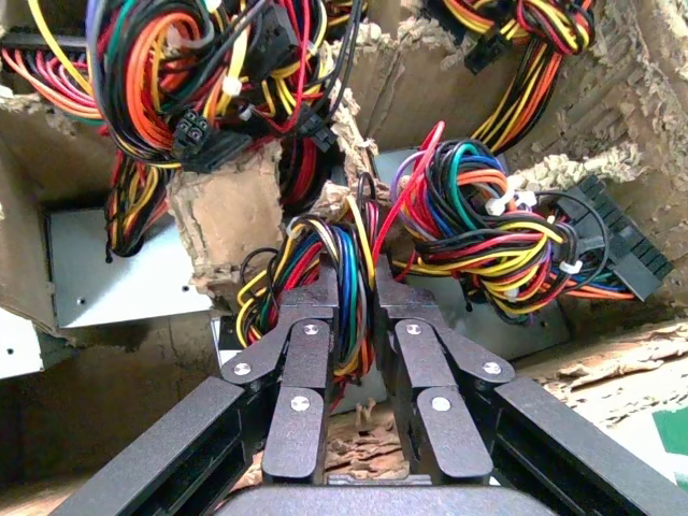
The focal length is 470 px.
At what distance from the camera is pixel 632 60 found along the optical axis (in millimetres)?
196

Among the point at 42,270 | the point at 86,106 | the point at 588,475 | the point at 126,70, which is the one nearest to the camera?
the point at 588,475

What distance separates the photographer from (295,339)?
10.9 centimetres

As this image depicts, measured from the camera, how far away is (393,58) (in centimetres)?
20.6

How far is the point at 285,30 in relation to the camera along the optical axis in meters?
0.152

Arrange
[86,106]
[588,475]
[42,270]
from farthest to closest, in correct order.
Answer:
[42,270], [86,106], [588,475]

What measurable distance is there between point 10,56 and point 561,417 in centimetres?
21.4

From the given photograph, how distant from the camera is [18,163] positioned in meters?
0.203

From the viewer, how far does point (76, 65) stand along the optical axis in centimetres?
17.2

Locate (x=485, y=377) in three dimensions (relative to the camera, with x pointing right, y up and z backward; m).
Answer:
(0.029, -0.025, -0.097)

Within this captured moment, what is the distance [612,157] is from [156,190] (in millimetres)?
195

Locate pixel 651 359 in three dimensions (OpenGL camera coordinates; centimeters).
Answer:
(9.9, -3.3, -15.4)

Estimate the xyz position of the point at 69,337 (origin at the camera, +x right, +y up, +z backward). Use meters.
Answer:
(-0.152, -0.044, -0.251)

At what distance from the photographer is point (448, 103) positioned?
24.6cm

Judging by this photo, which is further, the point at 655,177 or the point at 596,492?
the point at 655,177

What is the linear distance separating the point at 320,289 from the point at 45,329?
0.169 metres

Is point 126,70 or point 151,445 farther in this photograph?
point 126,70

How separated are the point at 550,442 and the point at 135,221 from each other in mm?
207

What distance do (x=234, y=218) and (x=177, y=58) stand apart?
0.200 ft

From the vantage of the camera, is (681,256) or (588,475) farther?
(681,256)

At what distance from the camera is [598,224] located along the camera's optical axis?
0.194 meters

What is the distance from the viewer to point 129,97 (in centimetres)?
13.1

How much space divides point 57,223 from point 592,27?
274mm
